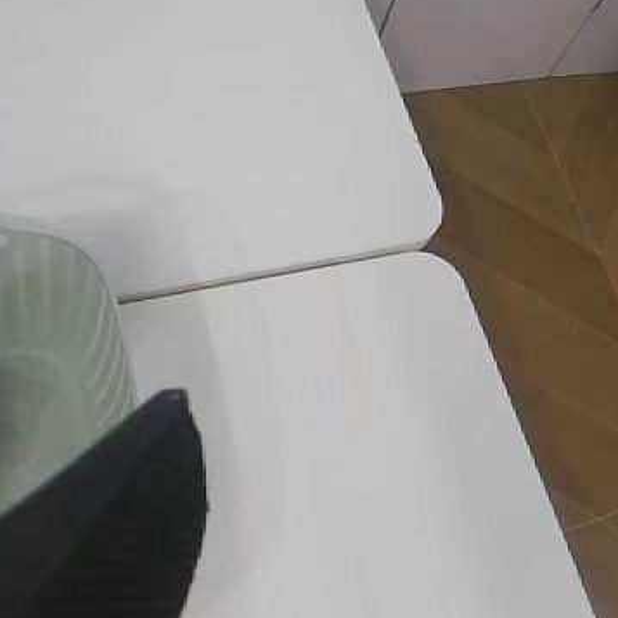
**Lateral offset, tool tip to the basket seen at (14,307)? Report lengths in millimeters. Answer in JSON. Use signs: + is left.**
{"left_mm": 188}

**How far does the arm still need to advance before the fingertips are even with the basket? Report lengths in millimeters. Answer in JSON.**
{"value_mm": 259}

